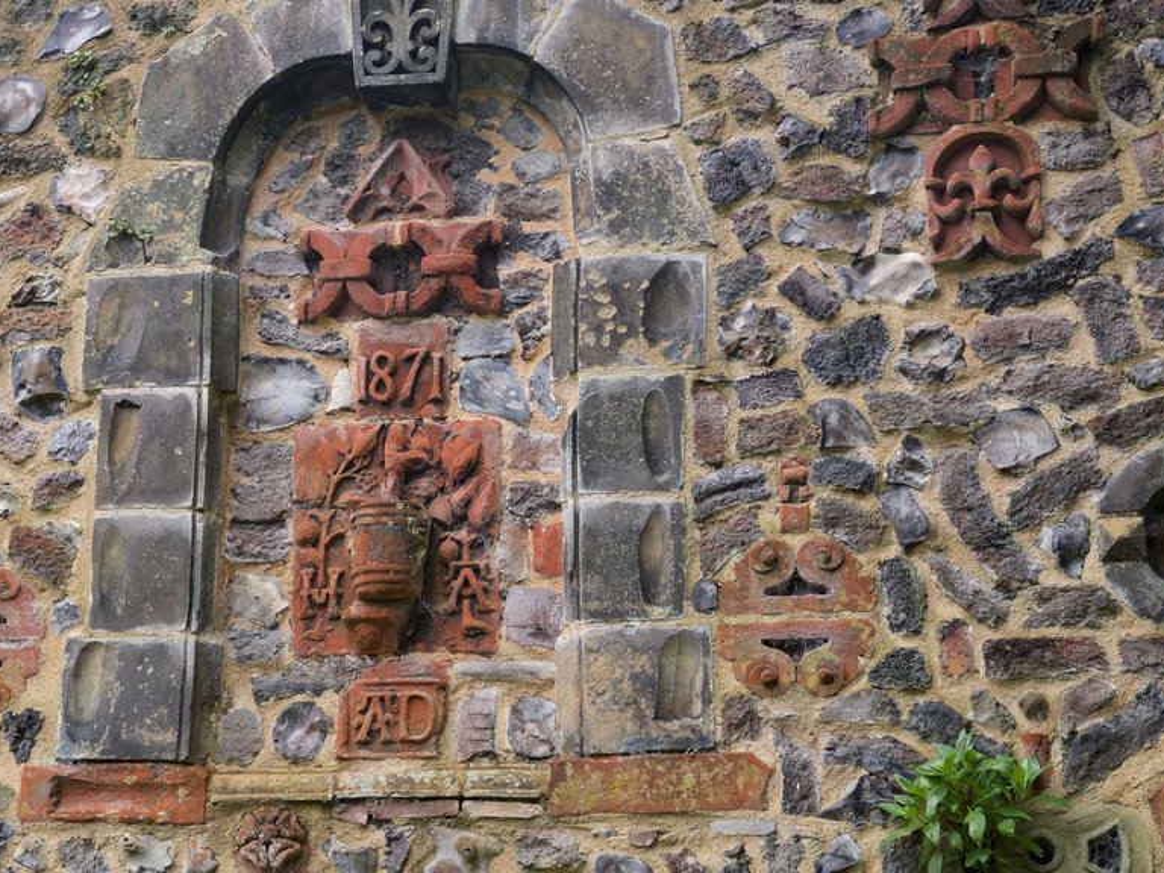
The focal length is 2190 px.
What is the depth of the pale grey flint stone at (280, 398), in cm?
614.5
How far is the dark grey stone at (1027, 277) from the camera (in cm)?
562.1
